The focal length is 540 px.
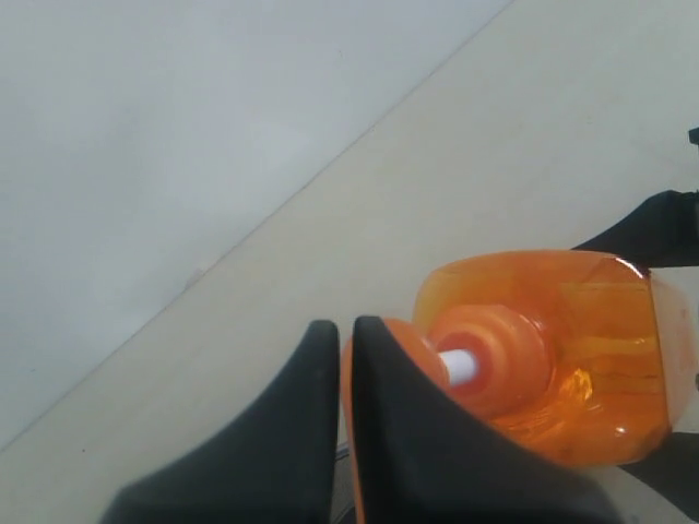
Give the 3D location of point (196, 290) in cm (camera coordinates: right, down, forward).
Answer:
(-12.7, 4.5, 45.1)

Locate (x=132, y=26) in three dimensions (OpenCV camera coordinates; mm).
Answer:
(-119, -117, 302)

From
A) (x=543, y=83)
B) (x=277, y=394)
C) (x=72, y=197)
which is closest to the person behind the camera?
(x=277, y=394)

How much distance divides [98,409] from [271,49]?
11.78 inches

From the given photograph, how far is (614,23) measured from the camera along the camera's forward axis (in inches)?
19.87

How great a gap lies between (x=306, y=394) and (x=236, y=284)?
1.220 feet

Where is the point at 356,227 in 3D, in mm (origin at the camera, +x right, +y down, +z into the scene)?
(8, -8, 447)

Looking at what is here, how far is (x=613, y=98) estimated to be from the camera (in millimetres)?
462

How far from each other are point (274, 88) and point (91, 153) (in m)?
0.139

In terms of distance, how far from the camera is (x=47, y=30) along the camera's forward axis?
0.897 ft

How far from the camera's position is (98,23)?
0.288 m

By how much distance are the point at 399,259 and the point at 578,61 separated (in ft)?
0.826

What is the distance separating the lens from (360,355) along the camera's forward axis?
0.317 feet

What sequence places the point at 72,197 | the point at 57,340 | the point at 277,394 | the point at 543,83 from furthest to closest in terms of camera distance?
the point at 543,83 > the point at 57,340 > the point at 72,197 > the point at 277,394

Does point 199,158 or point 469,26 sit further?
point 469,26

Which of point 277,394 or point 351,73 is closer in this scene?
point 277,394

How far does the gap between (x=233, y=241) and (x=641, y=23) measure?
16.58 inches

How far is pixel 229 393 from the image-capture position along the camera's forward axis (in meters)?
0.397

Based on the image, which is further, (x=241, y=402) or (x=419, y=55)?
(x=419, y=55)

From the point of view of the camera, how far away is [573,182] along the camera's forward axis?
0.429 meters

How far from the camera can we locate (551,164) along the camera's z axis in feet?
1.447

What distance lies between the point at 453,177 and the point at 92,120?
275mm

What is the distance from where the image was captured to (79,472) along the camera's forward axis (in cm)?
39.3
